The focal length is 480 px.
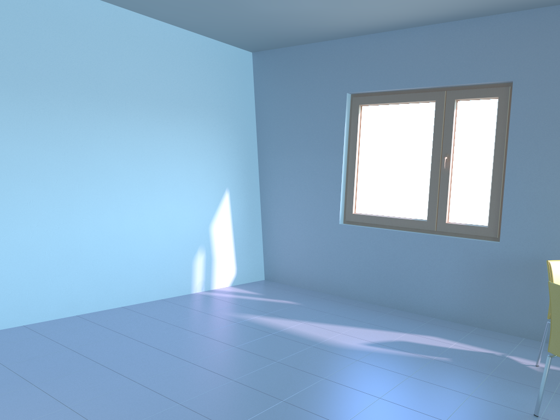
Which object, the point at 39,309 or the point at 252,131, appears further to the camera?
the point at 252,131

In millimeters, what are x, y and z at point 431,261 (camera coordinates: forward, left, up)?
(4180, -1308, -445)

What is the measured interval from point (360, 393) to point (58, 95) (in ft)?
9.68

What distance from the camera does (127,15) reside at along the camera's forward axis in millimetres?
4127

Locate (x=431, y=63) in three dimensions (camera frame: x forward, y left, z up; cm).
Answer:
(414, -129, 125)

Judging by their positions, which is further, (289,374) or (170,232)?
(170,232)

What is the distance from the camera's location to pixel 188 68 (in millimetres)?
4639

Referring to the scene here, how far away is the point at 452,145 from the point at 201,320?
2530mm

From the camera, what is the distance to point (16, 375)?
2.65 meters

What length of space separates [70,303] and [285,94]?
9.54 ft

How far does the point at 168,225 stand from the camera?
4.35 meters

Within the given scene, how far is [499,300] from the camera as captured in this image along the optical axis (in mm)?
3850

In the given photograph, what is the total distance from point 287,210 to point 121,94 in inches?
79.5

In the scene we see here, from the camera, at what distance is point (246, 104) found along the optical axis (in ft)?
17.3

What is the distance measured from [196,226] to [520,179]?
282 centimetres

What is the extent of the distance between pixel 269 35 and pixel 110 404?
359 cm

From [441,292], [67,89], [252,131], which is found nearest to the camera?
[67,89]

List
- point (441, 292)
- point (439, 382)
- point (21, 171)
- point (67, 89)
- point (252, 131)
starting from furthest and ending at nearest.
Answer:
point (252, 131)
point (441, 292)
point (67, 89)
point (21, 171)
point (439, 382)

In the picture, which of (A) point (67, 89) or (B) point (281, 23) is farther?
(B) point (281, 23)

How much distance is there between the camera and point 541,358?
10.9ft

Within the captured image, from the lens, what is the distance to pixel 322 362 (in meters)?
3.04

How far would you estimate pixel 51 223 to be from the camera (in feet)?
11.7

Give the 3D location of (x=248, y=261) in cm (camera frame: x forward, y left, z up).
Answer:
(516, 33, -54)
